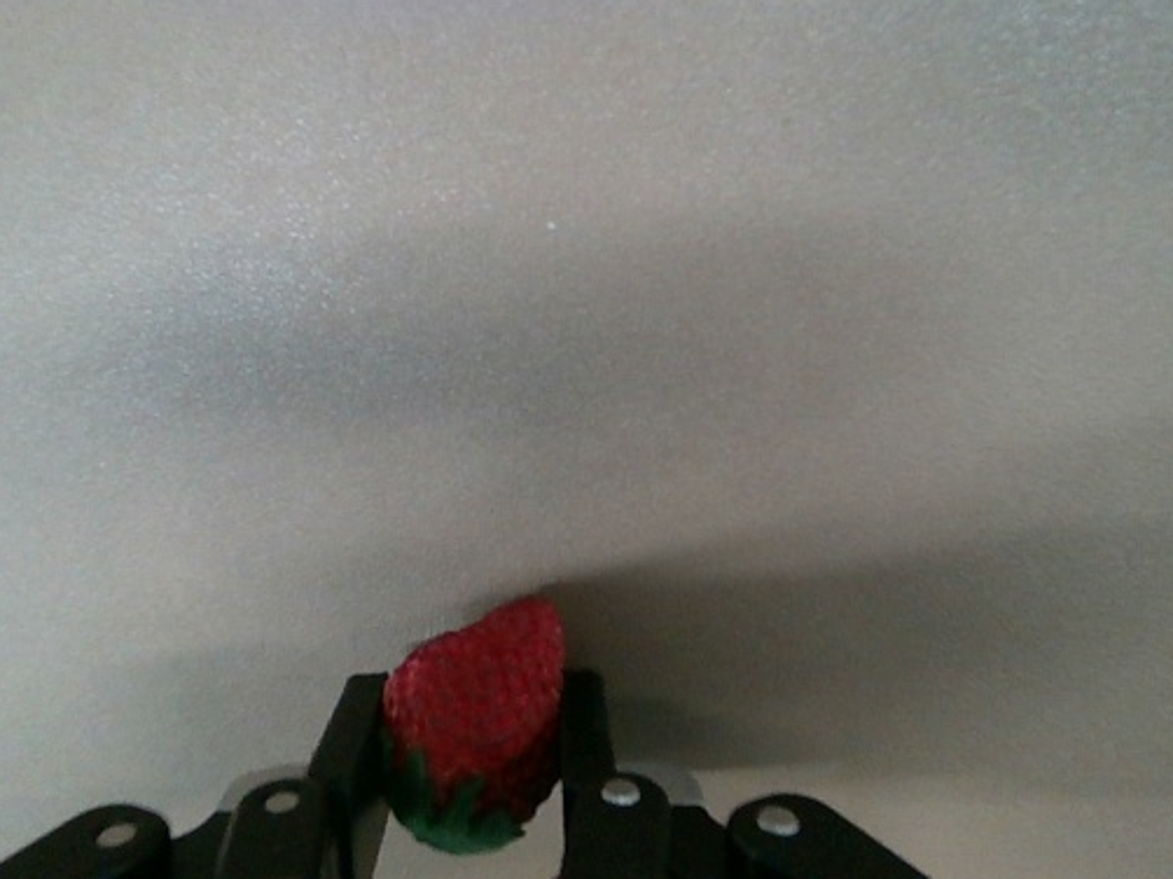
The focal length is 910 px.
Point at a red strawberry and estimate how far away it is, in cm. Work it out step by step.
Position in the image: (473, 697)
Opposite edges: (474, 625), (474, 849)
Apparent span = 849 - 625 = 224 px
Physical span ≈ 3.3 cm
Distance = focal length × physical span / apparent span = 910 × 3.3 / 224 = 13.4 cm
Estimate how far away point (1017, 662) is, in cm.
13.5
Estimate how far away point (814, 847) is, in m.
0.103
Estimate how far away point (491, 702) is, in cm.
13.5
